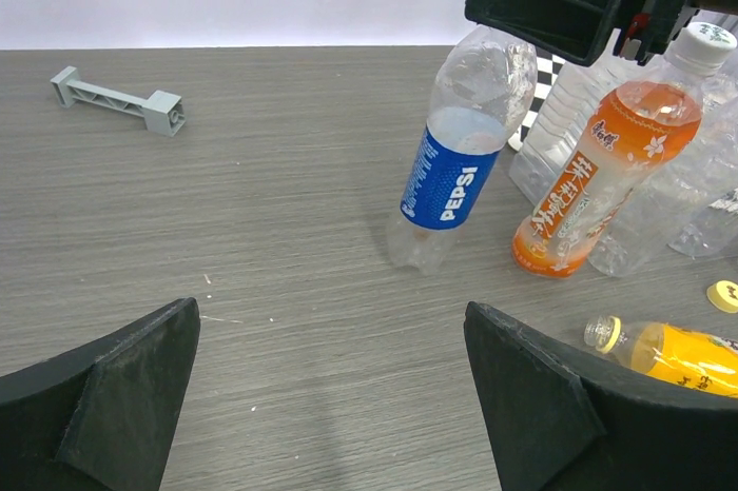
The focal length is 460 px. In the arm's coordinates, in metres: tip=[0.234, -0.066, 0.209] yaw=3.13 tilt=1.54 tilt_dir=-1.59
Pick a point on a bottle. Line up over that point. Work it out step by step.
Bottle: at (644, 121)
Where the gripper would land: (300, 465)
Error right in the image ≈ 0.203 m
Error up in the image ≈ 0.166 m
Image right, in the arm's axes = (cos(yaw), sin(yaw)) = (cos(3.13), sin(3.13)) = (-1.000, 0.012)
Image up, in the arm's axes = (-sin(yaw), cos(yaw)) = (-0.012, -1.000)
Move = error right * image right + error up * image up = 0.203 * (-1.000, 0.012) + 0.166 * (-0.012, -1.000) = (-0.205, -0.164) m
New position = tip + move = (0.234, -0.066) + (-0.205, -0.164) = (0.029, -0.230) m
Distance to move = sqrt((-0.205)^2 + (-0.164)^2) = 0.263 m
Lined up before the move (within 0.02 m)? 0.263 >= 0.02, so no
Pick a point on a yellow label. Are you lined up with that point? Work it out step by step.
Yellow label: at (712, 364)
Where the gripper would land: (300, 465)
Error right in the image ≈ 0.294 m
Error up in the image ≈ 0.062 m
Image right, in the arm's axes = (cos(yaw), sin(yaw)) = (cos(3.13), sin(3.13)) = (-1.000, 0.012)
Image up, in the arm's axes = (-sin(yaw), cos(yaw)) = (-0.012, -1.000)
Move = error right * image right + error up * image up = 0.294 * (-1.000, 0.012) + 0.062 * (-0.012, -1.000) = (-0.295, -0.058) m
New position = tip + move = (0.234, -0.066) + (-0.295, -0.058) = (-0.061, -0.124) m
Distance to move = sqrt((-0.295)^2 + (-0.058)^2) = 0.301 m
Lined up (within 0.02 m)? 0.301 >= 0.02, so no
